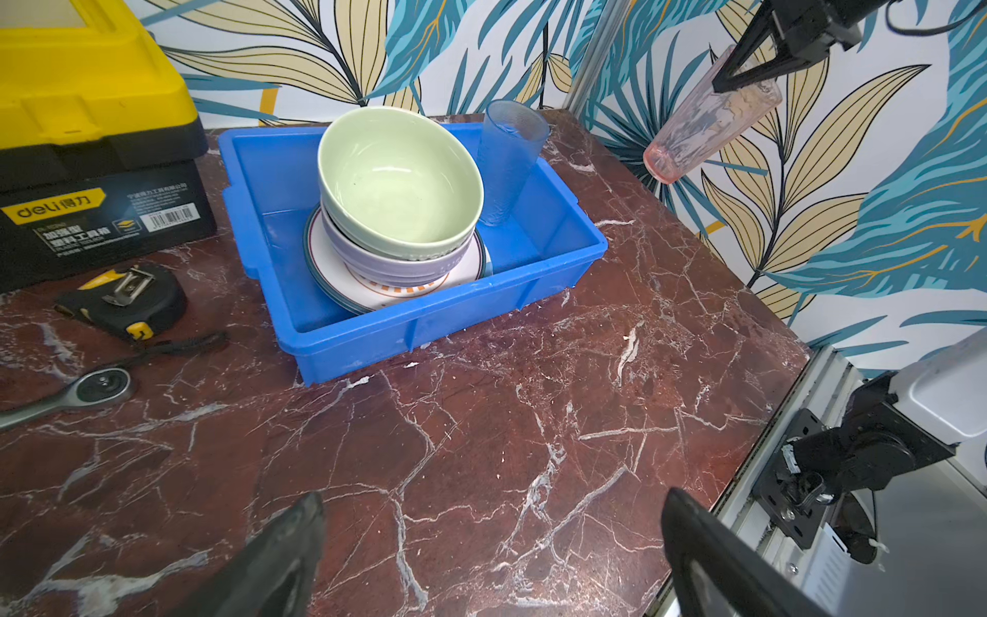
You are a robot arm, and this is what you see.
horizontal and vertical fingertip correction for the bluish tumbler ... Right 2 cm, then up 5 cm
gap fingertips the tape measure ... 37 cm
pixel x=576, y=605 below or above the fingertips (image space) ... Below
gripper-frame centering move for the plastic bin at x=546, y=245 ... Right 8 cm, then down 6 cm
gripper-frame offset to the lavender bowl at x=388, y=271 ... Left 9 cm, then down 3 cm, then forward 24 cm
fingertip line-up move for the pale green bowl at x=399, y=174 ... Left 10 cm, then up 4 cm
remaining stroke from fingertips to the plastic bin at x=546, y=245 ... 43 cm
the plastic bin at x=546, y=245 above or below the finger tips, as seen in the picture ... Above
